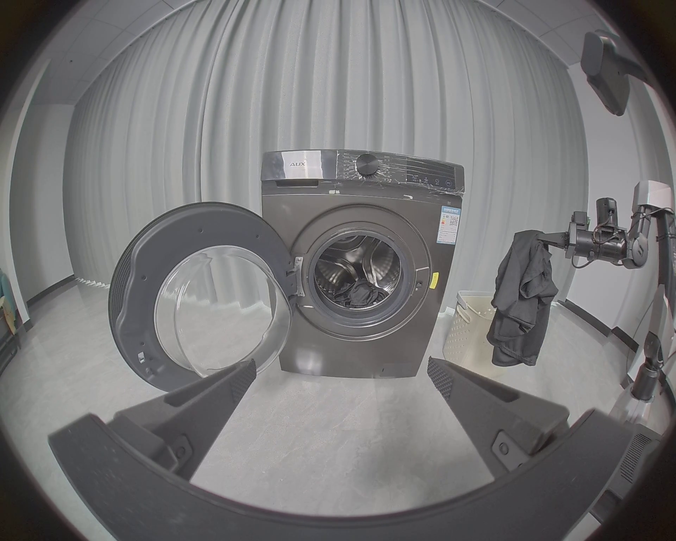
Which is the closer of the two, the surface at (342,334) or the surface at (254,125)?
the surface at (342,334)
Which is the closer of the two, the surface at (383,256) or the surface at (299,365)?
the surface at (299,365)
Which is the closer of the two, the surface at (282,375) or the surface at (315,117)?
the surface at (282,375)
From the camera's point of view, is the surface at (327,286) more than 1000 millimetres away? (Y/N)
N
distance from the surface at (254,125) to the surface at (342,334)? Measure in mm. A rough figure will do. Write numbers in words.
one thousand one hundred eighty-one millimetres
